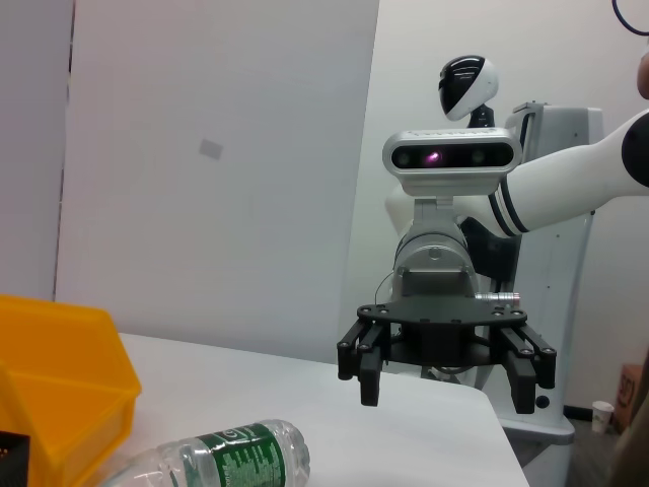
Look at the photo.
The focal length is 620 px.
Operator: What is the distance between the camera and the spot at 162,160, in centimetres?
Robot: 84.5 cm.
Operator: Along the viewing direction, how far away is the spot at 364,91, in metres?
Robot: 0.827 m.
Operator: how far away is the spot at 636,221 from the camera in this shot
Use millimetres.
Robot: 2901 mm.
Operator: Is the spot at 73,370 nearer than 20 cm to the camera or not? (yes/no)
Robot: No.
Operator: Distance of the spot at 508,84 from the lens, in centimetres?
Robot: 264.6 cm.
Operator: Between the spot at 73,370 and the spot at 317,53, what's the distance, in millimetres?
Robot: 517 mm.
